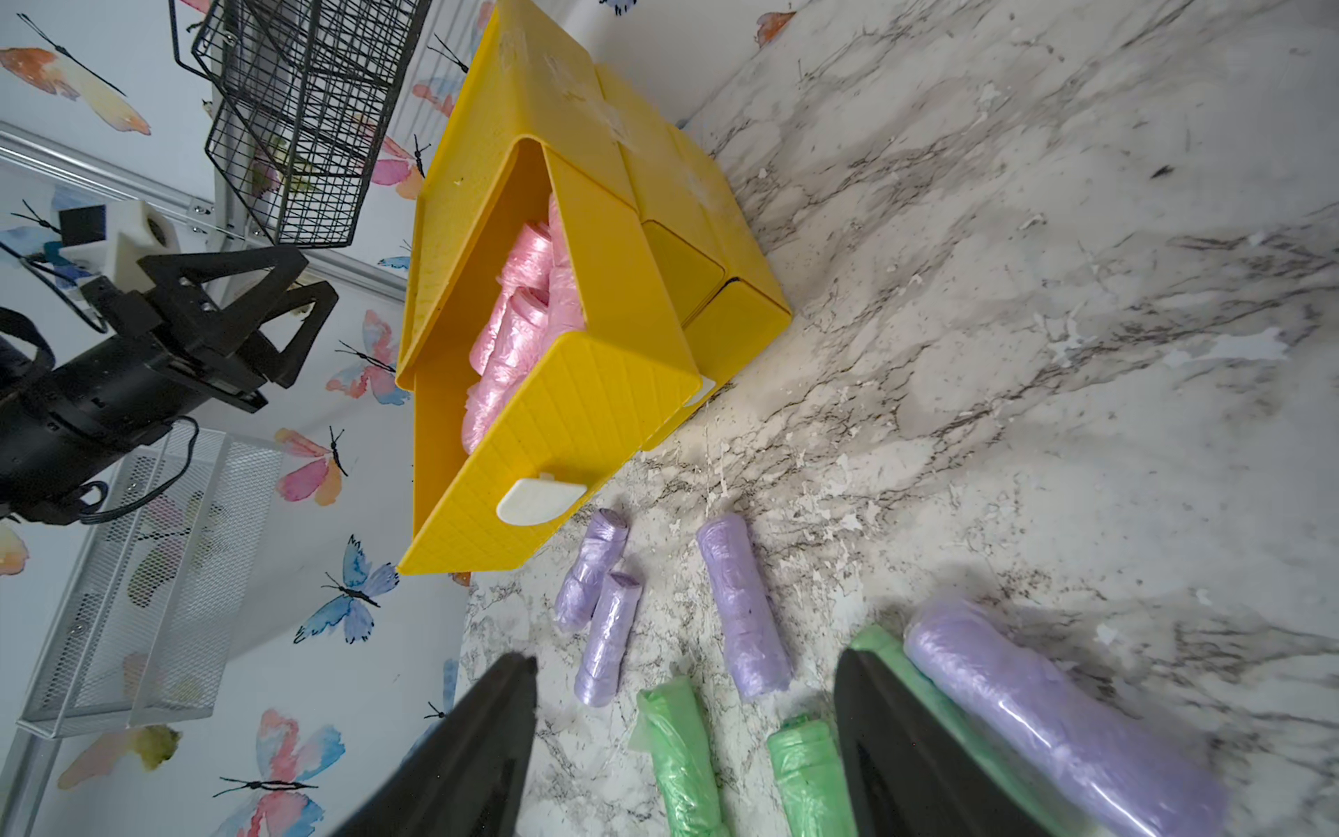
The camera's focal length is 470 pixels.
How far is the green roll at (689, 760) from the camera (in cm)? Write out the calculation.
Physical size ≈ 3.8 cm
Opposite edges: (655, 771), (709, 754)
Size in pixels = √((709 − 655)² + (771 − 754)²) = 57 px
Depth = focal length × physical size ÷ size in pixels = 470 × 3.8 ÷ 57 = 31.3 cm
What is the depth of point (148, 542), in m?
0.548
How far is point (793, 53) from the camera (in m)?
0.434
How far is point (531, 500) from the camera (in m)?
0.217
